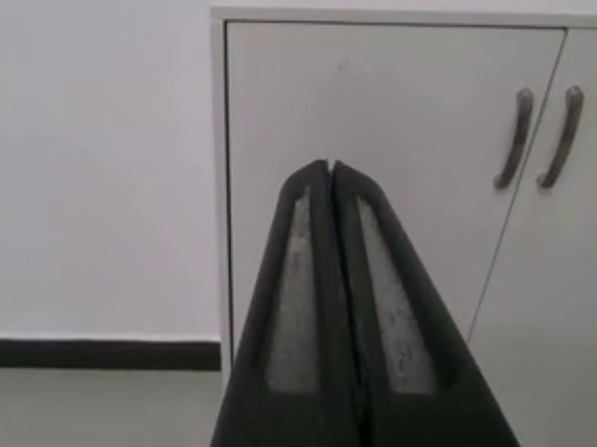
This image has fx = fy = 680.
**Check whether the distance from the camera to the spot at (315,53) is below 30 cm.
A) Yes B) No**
B

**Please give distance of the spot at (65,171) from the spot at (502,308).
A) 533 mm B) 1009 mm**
A

